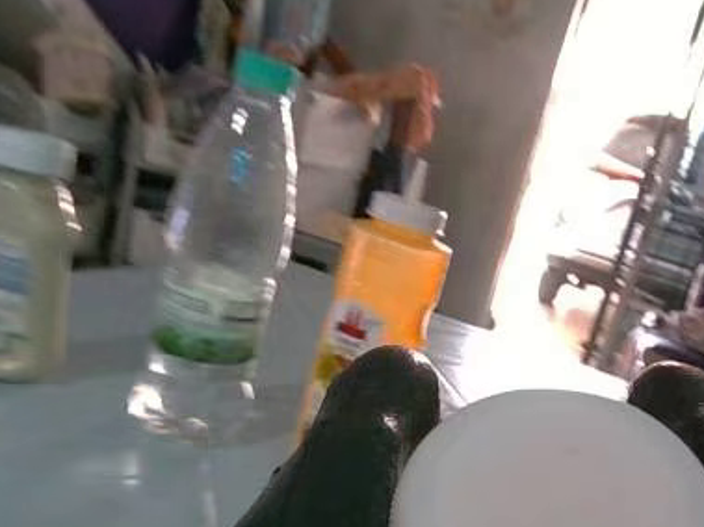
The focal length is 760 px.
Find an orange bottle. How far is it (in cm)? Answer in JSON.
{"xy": [392, 269], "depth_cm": 38.3}
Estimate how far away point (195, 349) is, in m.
0.413
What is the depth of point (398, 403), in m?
0.078
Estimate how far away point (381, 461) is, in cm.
7.0
